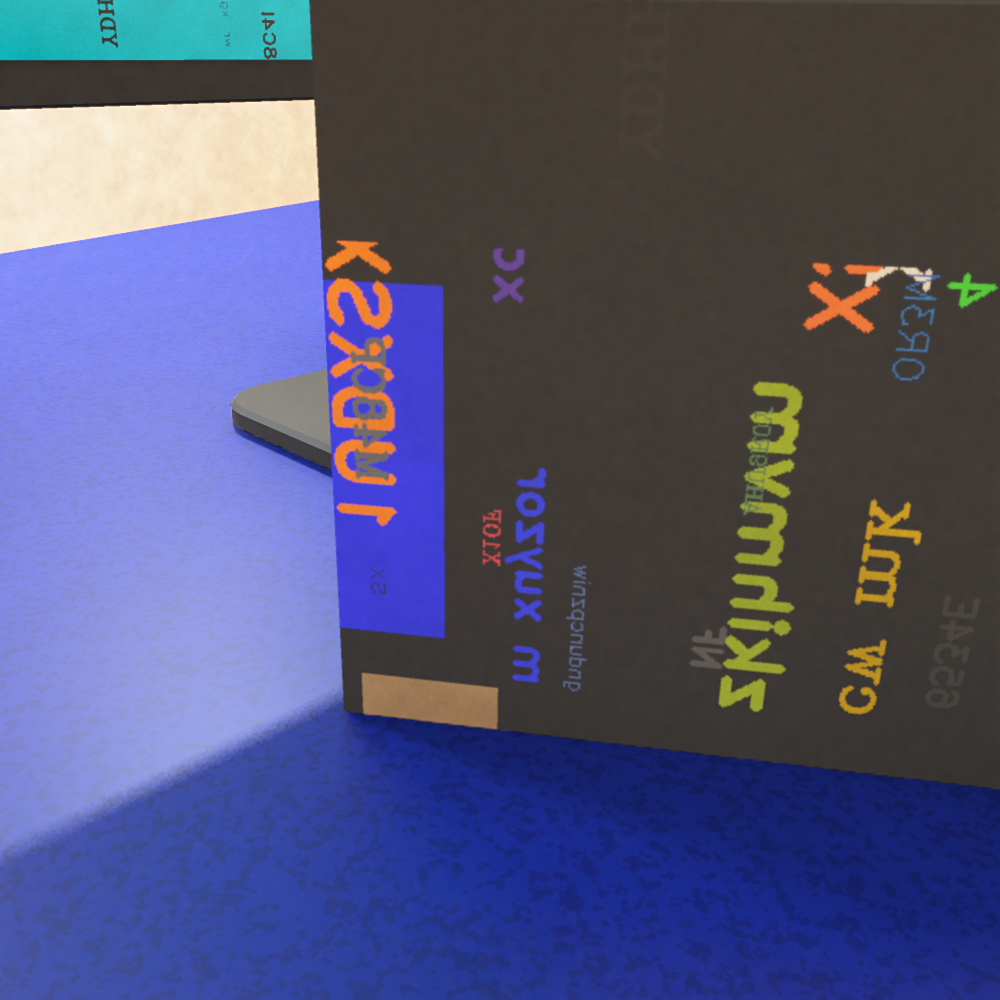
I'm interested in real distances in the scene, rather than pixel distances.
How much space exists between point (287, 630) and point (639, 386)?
13.0 cm

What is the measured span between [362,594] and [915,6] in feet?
0.52

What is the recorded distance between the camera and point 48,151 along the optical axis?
9.161 feet

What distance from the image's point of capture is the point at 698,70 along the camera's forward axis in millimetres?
191

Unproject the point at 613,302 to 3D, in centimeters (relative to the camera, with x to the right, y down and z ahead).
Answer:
(2.2, -3.8, 20.9)

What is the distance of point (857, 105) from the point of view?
0.618 ft

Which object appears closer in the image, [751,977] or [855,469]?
[751,977]

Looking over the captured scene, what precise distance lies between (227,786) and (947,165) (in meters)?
0.19

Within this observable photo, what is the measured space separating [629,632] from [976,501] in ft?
0.24

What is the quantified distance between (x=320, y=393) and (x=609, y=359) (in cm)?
26.0

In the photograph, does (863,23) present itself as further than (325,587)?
No

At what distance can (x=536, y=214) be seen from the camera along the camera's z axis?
0.20m

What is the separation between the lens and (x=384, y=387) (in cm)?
22.4

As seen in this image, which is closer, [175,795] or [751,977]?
[751,977]

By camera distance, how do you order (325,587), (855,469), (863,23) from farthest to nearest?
(325,587), (855,469), (863,23)

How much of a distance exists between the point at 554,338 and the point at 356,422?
0.05 m

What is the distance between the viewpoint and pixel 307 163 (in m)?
3.42

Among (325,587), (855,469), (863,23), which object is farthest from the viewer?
(325,587)

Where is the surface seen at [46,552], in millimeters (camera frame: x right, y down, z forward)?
(-140, 16, 335)

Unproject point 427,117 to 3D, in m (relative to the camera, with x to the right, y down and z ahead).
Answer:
(-0.013, -0.071, 0.202)

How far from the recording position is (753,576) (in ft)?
0.74

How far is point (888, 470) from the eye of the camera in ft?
0.69

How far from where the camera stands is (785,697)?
23.5cm
